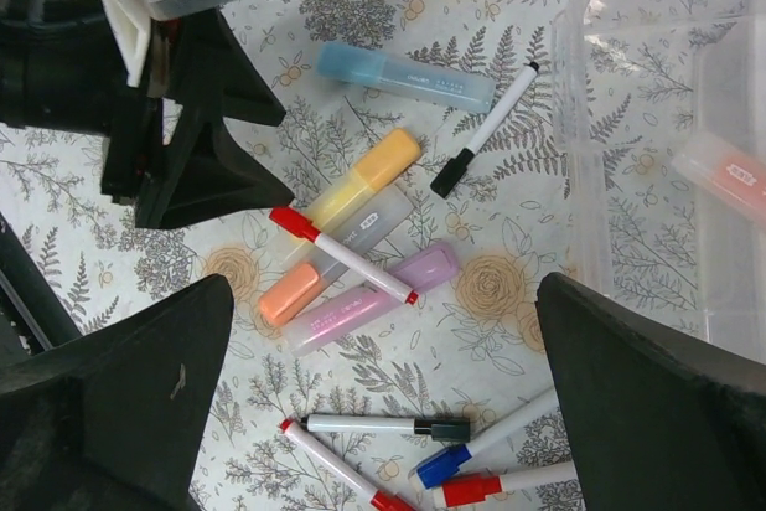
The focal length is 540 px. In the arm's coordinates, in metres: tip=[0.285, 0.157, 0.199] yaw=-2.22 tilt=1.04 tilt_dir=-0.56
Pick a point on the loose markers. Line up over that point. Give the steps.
Loose markers: pixel (444, 427)
Where the gripper would land: (433, 295)
Error right in the image: about 0.007 m
Error up in the image: about -0.077 m
Image right, in the arm's axes = (cos(yaw), sin(yaw)) = (cos(-2.22), sin(-2.22)) = (-0.605, -0.797)
Image up, in the arm's axes = (-sin(yaw), cos(yaw)) = (0.797, -0.605)
Move = error right * image right + error up * image up = 0.007 * (-0.605, -0.797) + (-0.077) * (0.797, -0.605) = (-0.066, 0.041) m
Target = tip + move = (0.285, 0.157) + (-0.066, 0.041) = (0.219, 0.198) m
Length of the move = sqrt((-0.066)^2 + 0.041^2) = 0.078 m
Lined up before the move (within 0.02 m)? 0.078 >= 0.02, so no
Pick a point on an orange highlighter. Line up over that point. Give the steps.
Orange highlighter: pixel (762, 195)
Where the gripper would land: (433, 295)
Error right in the image: about 0.154 m
Error up in the image: about 0.043 m
Image right, in the arm's axes = (cos(yaw), sin(yaw)) = (cos(-2.22), sin(-2.22)) = (-0.605, -0.797)
Image up, in the arm's axes = (-sin(yaw), cos(yaw)) = (0.797, -0.605)
Move = error right * image right + error up * image up = 0.154 * (-0.605, -0.797) + 0.043 * (0.797, -0.605) = (-0.059, -0.149) m
Target = tip + move = (0.285, 0.157) + (-0.059, -0.149) = (0.226, 0.008) m
Length of the move = sqrt((-0.059)^2 + (-0.149)^2) = 0.160 m
Lined up before the move (within 0.02 m)? 0.160 >= 0.02, so no
